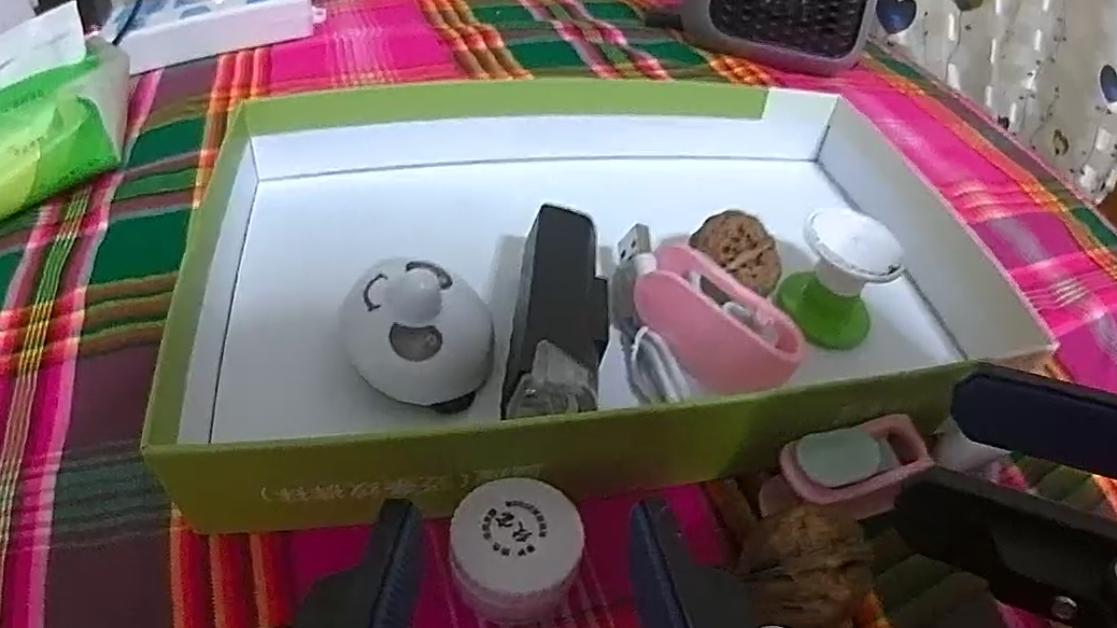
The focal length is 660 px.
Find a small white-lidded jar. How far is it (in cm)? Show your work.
Location: (517, 548)
Endpoints: (517, 477), (517, 623)
Span in the image = 623 - 477 = 146 px
True span: about 3.0 cm
Distance from the camera = focal length * true span / span in the image = 660 * 3.0 / 146 = 13.6 cm
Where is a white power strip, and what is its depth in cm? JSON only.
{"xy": [224, 15], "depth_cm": 31.5}
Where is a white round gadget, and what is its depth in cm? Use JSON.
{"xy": [418, 333], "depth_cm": 15.8}
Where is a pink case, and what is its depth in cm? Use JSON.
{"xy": [848, 462], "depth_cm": 13.7}
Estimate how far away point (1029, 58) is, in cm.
62.7
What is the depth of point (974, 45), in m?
0.553
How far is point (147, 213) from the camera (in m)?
0.218
